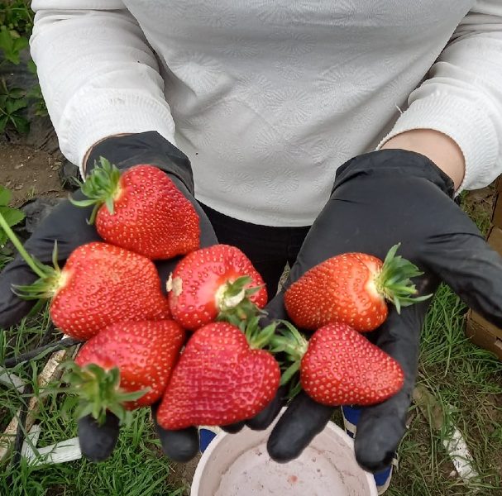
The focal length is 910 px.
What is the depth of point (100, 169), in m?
0.530
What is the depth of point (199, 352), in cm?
50.2
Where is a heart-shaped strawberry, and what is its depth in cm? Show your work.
Pixel: (339, 365)
Edges: (271, 341), (400, 387)
Size in the image = sqrt((400 - 271)^2 + (387 - 341)^2) = 137 px
True size: about 7.7 cm
Distance from the camera = focal length * true size / size in the image = 910 * 7.7 / 137 = 51.1 cm
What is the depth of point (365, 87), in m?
0.579
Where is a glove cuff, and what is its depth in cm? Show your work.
Pixel: (394, 169)
Edges: (339, 167), (451, 178)
Size in the image = sqrt((451 - 339)^2 + (178 - 167)^2) = 113 px
True size: about 7.0 cm
Distance from the camera = focal length * true size / size in the image = 910 * 7.0 / 113 = 56.4 cm
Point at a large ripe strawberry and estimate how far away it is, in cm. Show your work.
Pixel: (98, 288)
Edges: (15, 288), (160, 290)
Size in the image = sqrt((160 - 15)^2 + (290 - 288)^2) = 145 px
True size: about 8.4 cm
Distance from the camera = focal length * true size / size in the image = 910 * 8.4 / 145 = 52.7 cm
